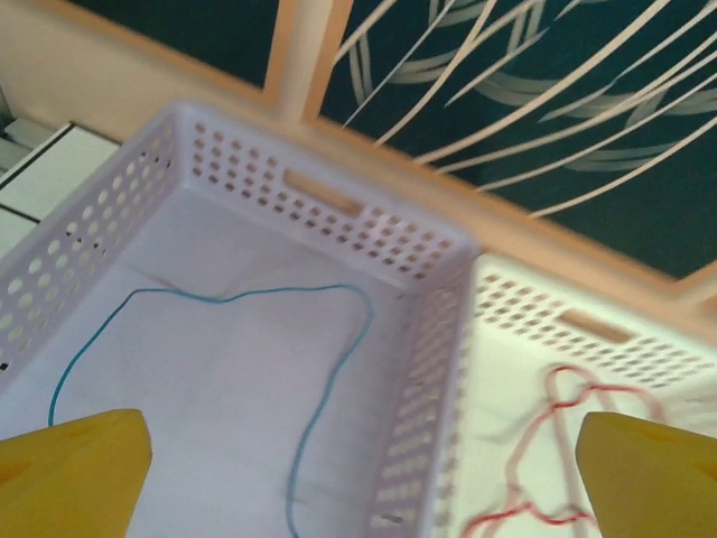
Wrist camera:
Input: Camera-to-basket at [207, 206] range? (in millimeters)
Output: 373 mm
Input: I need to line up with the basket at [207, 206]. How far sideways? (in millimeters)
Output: 129 mm to the left
